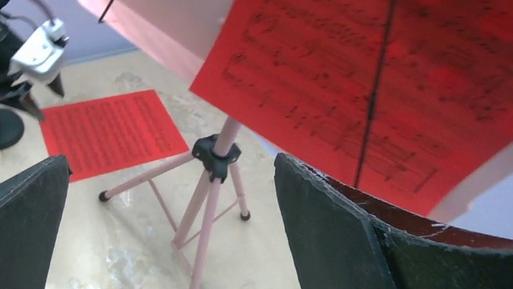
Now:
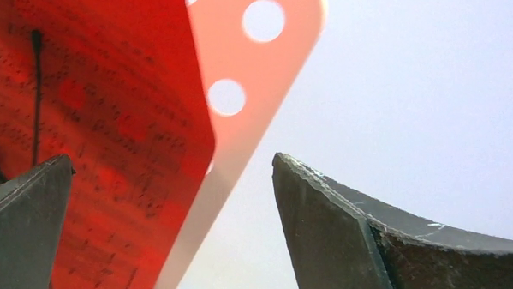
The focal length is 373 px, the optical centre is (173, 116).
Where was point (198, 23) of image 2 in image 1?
out of view
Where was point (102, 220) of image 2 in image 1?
[414, 119]
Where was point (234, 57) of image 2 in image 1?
out of view
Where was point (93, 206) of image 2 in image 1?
[408, 104]
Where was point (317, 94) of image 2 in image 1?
out of view
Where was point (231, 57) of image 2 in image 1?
out of view
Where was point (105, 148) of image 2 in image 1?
[451, 47]
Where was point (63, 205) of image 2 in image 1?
on the gripper
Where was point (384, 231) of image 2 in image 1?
on the gripper
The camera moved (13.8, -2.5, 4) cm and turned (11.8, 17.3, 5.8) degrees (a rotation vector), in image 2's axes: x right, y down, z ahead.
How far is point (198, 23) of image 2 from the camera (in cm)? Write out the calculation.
Match in image 1: out of view, so can't triangulate
Depth ≈ 19.4 cm
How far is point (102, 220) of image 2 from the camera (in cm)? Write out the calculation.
Match in image 1: (414, 119)
Lens distortion: small
With the camera's turn undone = (414, 119) rotated by (-11.8, -17.3, -5.8) degrees = (282, 175)
Parallax in x = 282 - 102 = 180 px
Pixels from centre = 282 - 173 = 109 px
Depth = (focal length × move right - pixels from centre × move ahead) / parallax = (373 × 13.8 - 109 × 4) / 180 = (5147.4 - 436) / 180 = 4711.4 / 180 = 26.2 cm
